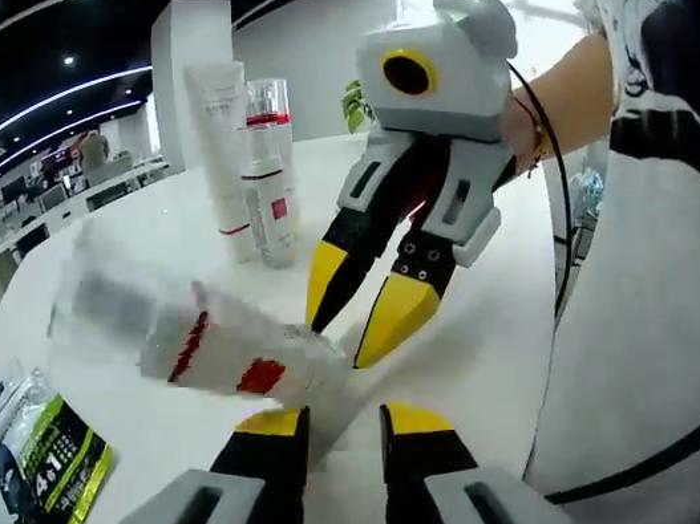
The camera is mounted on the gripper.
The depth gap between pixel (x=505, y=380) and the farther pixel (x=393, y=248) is 0.135 m.
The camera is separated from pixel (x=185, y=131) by 2.058 m.
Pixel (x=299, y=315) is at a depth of 0.186 m.
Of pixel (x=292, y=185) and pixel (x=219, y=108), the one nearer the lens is pixel (x=219, y=108).
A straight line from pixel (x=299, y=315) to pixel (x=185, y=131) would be 2.689 m long.
